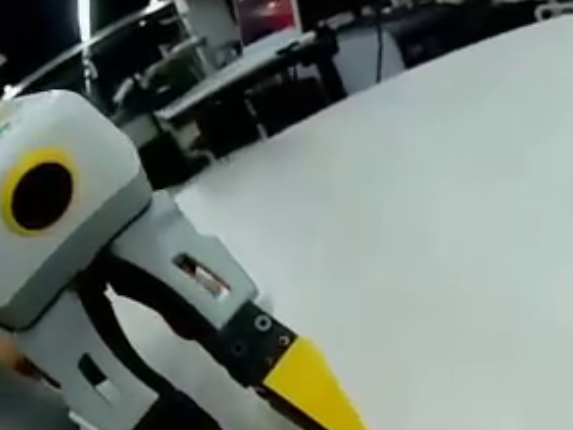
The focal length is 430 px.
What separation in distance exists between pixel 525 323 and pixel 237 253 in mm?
230

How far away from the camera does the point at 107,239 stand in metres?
0.155

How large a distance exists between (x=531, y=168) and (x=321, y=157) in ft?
0.756

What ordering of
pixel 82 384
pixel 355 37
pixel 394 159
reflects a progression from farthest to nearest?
1. pixel 355 37
2. pixel 394 159
3. pixel 82 384

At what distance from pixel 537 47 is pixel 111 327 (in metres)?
0.715

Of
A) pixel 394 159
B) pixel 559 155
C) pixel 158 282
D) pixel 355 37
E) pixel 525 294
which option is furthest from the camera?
pixel 355 37

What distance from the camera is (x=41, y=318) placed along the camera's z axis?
0.142 m

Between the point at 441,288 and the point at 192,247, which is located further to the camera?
the point at 441,288

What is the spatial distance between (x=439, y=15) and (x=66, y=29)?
416.6cm

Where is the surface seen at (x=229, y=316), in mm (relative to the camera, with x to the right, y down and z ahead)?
(-20, 34, 145)

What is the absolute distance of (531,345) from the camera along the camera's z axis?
0.155m

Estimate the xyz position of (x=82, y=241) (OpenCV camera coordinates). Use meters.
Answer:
(-0.073, 0.007, 0.142)

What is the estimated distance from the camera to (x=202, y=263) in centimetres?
15.7

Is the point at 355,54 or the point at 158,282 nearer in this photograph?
the point at 158,282

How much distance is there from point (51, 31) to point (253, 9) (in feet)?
15.077

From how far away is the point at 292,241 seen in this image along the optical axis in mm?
322

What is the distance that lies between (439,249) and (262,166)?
0.314m

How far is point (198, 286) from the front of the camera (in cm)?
15.2

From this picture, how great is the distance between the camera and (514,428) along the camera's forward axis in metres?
0.127

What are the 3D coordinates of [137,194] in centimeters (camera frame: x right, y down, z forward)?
(-5.6, -0.9, 15.6)

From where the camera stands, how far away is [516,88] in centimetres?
43.9

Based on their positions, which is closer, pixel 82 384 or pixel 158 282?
pixel 82 384

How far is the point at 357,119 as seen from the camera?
1.772 ft
